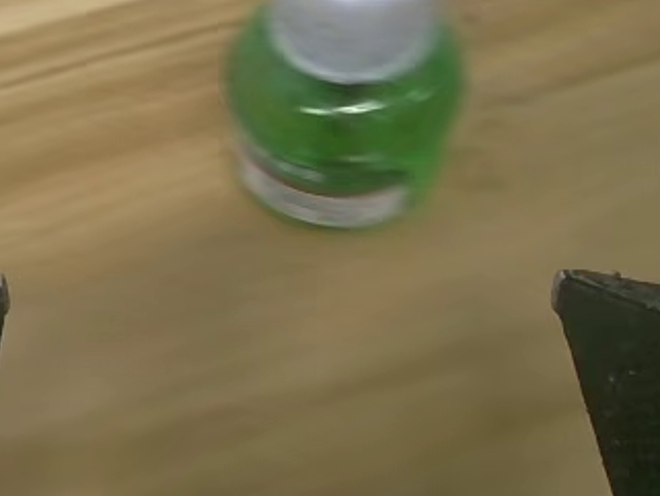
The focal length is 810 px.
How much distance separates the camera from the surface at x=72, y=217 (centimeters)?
I'd estimate 17.0 centimeters.

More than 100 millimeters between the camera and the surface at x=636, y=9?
yes

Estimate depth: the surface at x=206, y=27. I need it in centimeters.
That's 19.8 centimeters.

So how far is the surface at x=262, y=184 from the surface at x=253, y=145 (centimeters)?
The distance is about 1.0 centimeters.

